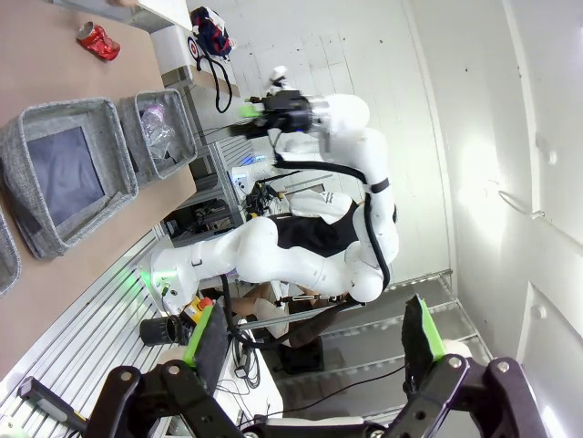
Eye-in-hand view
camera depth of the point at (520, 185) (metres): 1.92
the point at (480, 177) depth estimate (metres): 2.57
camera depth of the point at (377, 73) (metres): 3.22
